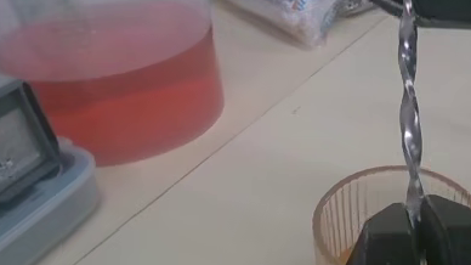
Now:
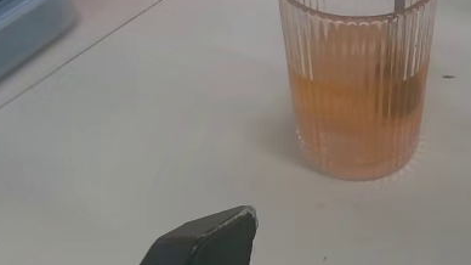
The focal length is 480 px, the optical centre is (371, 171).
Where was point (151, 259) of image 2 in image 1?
on the gripper
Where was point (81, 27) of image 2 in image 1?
[102, 208]
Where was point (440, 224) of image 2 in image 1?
out of view
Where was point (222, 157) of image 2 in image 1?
out of view
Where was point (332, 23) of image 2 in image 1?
out of view
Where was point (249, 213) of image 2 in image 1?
on the gripper
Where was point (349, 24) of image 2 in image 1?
out of view
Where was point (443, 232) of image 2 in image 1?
out of view
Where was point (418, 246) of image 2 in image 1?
out of view
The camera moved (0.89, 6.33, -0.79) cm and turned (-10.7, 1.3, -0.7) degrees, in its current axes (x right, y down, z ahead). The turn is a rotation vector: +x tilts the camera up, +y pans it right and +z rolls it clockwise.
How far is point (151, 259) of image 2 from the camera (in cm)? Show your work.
Same point in image 1: it moves with the camera, so can't triangulate
Depth ≈ 7.0 cm
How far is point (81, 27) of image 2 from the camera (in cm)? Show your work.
Same point in image 1: (102, 208)
Lens distortion: small
Without the rotation = (102, 208) rotated by (10.7, -1.3, 0.7) degrees = (87, 115)
Parallax in y = 115 − 27 = 88 px
Pixels from centre = 115 − 171 = -56 px
Depth = (focal length × move down − pixels from centre × move ahead) ÷ parallax = (480 × 6.33 − (-56) × (-0.79)) ÷ 88 = (3038.4 − 44.24) ÷ 88 = 2994.16 ÷ 88 = 34.0 cm
